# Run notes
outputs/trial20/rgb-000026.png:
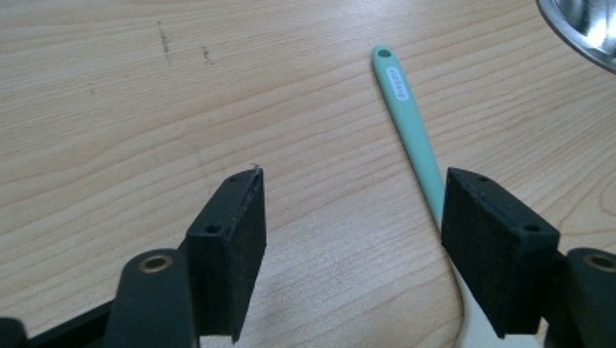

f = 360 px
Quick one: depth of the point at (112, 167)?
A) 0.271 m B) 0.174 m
B
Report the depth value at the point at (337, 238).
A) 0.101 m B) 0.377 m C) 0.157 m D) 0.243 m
C
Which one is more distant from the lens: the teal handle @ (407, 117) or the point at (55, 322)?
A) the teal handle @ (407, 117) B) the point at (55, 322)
A
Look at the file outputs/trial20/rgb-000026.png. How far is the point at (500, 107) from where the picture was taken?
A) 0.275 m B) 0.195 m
B
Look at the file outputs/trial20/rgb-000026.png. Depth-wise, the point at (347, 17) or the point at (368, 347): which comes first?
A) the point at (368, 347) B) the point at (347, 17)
A
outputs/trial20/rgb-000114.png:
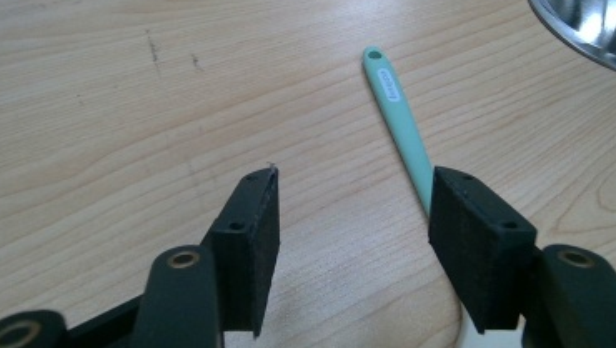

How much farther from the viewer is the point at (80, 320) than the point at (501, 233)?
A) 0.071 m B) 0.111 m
A
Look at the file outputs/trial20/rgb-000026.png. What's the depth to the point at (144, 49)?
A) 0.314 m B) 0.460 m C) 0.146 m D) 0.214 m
D
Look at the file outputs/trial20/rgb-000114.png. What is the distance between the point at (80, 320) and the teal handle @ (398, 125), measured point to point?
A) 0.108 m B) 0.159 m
B
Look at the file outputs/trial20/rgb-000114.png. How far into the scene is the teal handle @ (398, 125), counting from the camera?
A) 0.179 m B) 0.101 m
A
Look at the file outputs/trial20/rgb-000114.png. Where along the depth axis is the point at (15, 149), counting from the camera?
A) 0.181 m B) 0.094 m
A
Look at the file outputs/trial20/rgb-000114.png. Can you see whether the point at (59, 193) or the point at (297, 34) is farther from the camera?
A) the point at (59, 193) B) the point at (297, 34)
B
